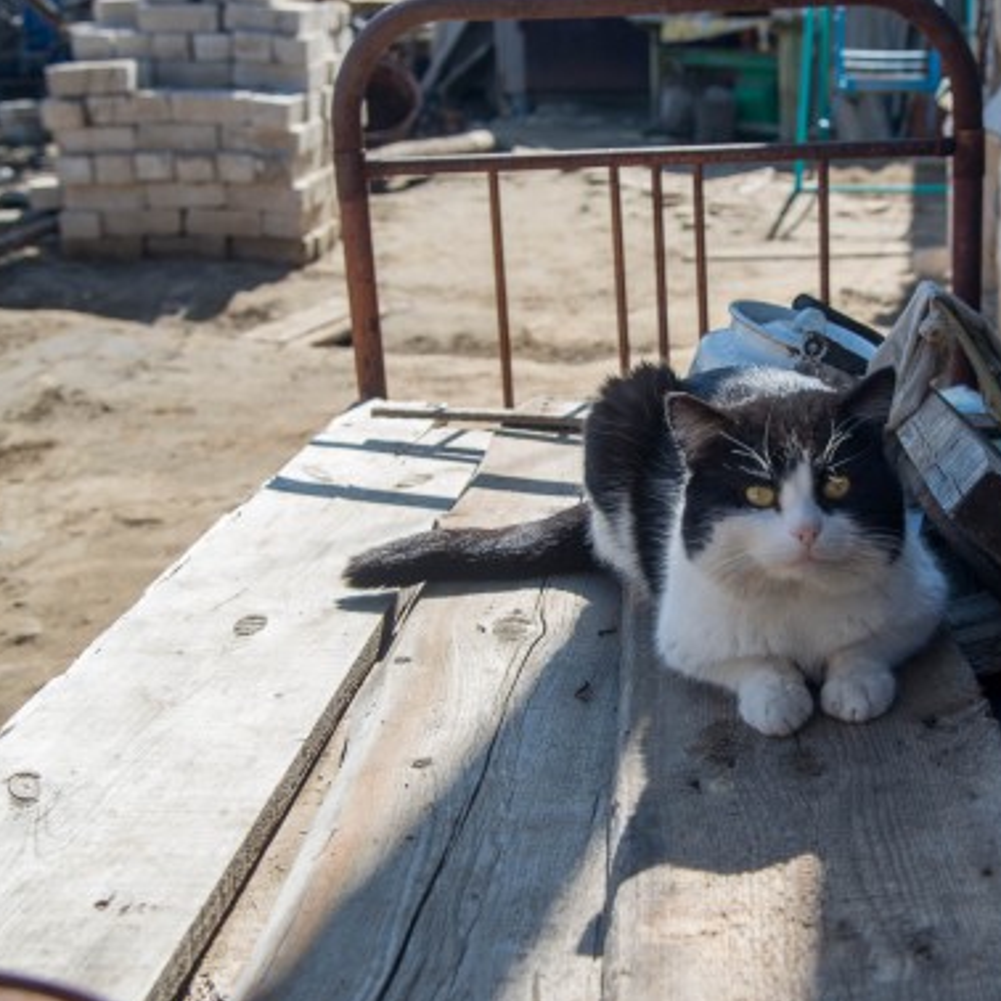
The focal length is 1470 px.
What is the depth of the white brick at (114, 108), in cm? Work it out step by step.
Opposite edges: (86, 106), (136, 106)
Actual size ≈ 28.6 cm
Apparent size = 136 − 86 = 50 px
Distance = focal length × actual size / apparent size = 1470 × 28.6 / 50 = 840.8 cm
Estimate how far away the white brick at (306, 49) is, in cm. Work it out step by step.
Opposite edges: (273, 54), (340, 54)
Actual size ≈ 39.2 cm
Apparent size = 340 − 273 = 67 px
Distance = focal length × actual size / apparent size = 1470 × 39.2 / 67 = 860.1 cm
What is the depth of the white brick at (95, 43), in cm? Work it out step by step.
Opposite edges: (68, 33), (129, 33)
Actual size ≈ 35.2 cm
Apparent size = 129 − 68 = 61 px
Distance = focal length × actual size / apparent size = 1470 × 35.2 / 61 = 848.3 cm
